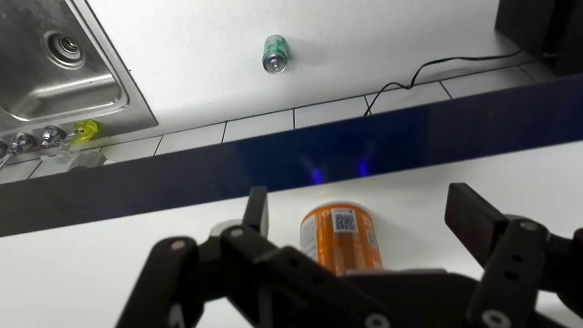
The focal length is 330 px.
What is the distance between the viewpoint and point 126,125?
38.54 inches

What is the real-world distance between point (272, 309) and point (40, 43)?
115.8 centimetres

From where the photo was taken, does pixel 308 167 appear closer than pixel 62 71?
Yes

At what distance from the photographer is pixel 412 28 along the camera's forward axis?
815 mm

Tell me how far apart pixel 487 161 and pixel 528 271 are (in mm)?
159

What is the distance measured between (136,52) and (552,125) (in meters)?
0.869

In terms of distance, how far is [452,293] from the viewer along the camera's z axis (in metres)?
0.086

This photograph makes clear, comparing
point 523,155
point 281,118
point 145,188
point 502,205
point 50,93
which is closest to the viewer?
point 523,155

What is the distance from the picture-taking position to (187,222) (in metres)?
0.257

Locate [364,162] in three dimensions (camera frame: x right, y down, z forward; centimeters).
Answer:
(5.1, 0.2, 24.2)

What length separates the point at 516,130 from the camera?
234 mm

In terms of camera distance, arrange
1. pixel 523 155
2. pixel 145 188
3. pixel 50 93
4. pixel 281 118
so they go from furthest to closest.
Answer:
pixel 50 93, pixel 281 118, pixel 145 188, pixel 523 155

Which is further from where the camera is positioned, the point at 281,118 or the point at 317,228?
the point at 281,118

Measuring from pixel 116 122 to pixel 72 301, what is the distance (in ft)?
2.459

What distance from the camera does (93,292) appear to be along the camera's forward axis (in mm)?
320

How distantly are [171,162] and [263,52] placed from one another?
0.549m

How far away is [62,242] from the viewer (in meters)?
0.270

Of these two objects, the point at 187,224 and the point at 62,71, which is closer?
the point at 187,224

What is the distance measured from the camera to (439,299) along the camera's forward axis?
0.083 m

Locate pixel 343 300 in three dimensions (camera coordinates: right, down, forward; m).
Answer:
(0.011, 0.032, 0.075)

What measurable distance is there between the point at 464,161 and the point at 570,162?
0.073 metres

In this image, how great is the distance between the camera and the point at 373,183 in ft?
0.771

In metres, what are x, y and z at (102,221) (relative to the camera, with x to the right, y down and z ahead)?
(-0.147, 0.047, 0.254)
